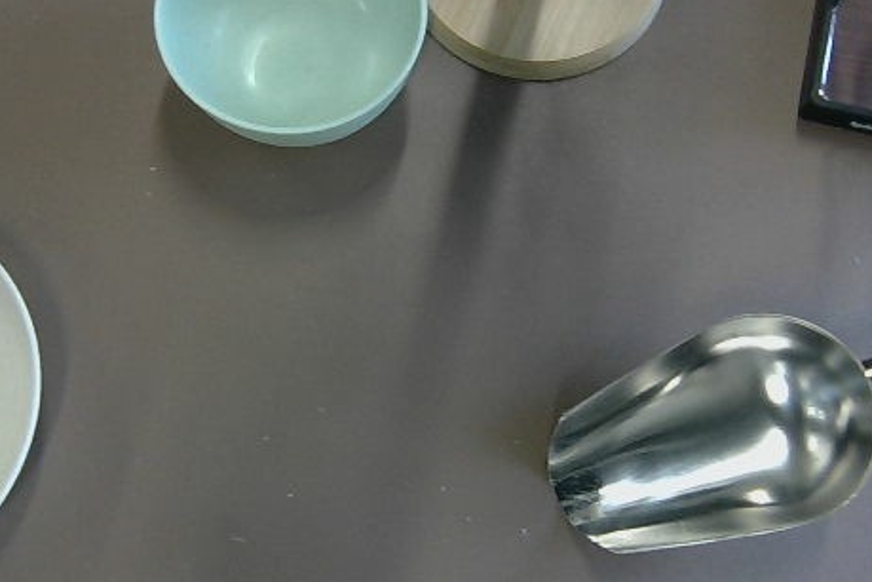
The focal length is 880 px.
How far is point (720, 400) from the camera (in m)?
0.410
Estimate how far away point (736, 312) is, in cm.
45.2
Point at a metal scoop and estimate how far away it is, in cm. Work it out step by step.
Pixel: (736, 434)
Endpoints: (770, 315), (802, 522)
Span in pixels = sqrt((802 - 770)^2 + (522 - 315)^2) = 209 px
Real span: about 9.5 cm
Depth = focal length * real span / span in pixels = 880 * 9.5 / 209 = 40.0 cm
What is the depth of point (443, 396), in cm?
44.2
